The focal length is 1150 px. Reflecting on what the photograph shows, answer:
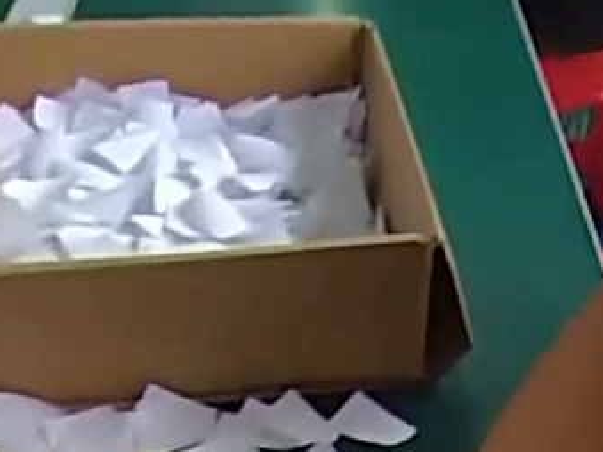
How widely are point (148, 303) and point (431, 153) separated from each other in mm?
499

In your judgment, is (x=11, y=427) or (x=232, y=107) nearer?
(x=11, y=427)

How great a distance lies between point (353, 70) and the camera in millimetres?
589

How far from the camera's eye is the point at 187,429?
0.44 meters

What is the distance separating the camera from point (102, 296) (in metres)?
0.42

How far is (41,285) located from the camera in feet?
1.35

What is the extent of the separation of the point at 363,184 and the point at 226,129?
0.08 meters

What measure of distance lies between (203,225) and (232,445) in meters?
0.10

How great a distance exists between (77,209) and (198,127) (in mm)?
97

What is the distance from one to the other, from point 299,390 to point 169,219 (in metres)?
0.09

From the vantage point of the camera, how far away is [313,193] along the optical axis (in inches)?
21.63

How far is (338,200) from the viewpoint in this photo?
541 mm

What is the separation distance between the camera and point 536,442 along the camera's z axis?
340 millimetres

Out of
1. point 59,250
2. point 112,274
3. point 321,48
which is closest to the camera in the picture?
point 112,274

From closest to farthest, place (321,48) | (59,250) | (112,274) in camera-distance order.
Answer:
1. (112,274)
2. (59,250)
3. (321,48)

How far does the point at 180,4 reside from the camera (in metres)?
1.23

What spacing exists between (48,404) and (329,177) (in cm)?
18.1

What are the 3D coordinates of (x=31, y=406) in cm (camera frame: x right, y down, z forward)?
(-10.3, 6.9, 44.2)

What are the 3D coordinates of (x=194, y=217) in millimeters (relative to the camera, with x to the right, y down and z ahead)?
(-45, -3, 489)

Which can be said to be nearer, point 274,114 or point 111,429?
point 111,429

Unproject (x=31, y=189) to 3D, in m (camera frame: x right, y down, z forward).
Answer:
(-0.118, -0.016, 0.509)

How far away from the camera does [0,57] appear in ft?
1.87
